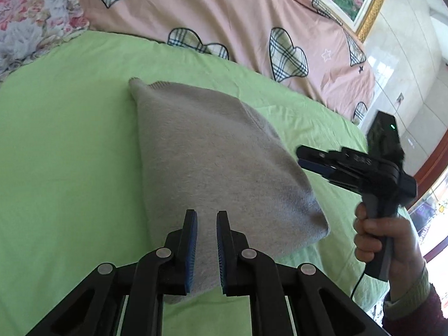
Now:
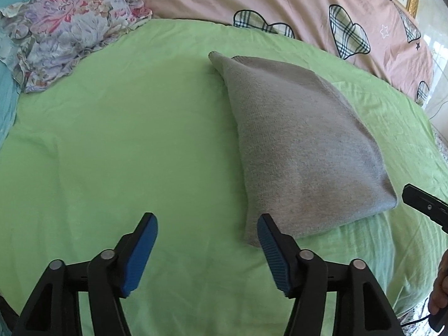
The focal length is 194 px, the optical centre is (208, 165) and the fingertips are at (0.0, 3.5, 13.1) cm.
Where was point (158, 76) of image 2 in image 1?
[76, 103]
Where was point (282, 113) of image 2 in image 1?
[187, 155]
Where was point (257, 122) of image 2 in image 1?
[158, 169]
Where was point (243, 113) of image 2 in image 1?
[146, 157]
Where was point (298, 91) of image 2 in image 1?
[214, 125]
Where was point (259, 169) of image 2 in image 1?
[158, 222]
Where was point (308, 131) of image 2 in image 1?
[218, 174]
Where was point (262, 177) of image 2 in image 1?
[161, 231]
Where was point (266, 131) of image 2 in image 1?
[166, 179]
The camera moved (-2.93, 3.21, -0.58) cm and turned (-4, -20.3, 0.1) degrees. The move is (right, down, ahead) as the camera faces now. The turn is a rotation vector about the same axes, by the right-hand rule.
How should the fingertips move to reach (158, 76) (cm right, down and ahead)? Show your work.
In image 1: (76, 103)
Lens distortion: too large to triangulate
Estimated depth ≈ 30.3 cm
Right of the camera ≈ -8.6 cm
Down from the camera ≈ -15.4 cm
Offset = (right, down, depth) − fingertips = (-8.6, -15.4, 30.3) − (0.0, 3.5, 13.1) = (-8.6, -18.9, 17.2) cm
Would closing now pinch that exact spot? no
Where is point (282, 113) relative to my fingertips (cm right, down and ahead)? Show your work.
In image 1: (187, 155)
Lens distortion: too large to triangulate
Estimated depth ≈ 18.9 cm
Right of the camera ≈ 7.9 cm
Down from the camera ≈ -5.6 cm
Offset = (right, down, depth) − fingertips = (7.9, -5.6, 18.9) − (0.0, 3.5, 13.1) = (7.9, -9.1, 5.8) cm
Would closing now pinch that exact spot? no
